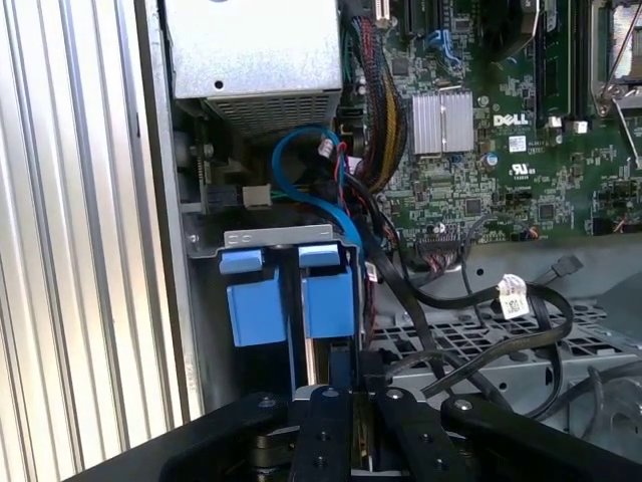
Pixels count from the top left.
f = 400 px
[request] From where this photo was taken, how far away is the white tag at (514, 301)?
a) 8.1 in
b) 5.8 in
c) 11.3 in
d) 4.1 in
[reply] c
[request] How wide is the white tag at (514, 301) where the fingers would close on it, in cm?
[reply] 1.7 cm
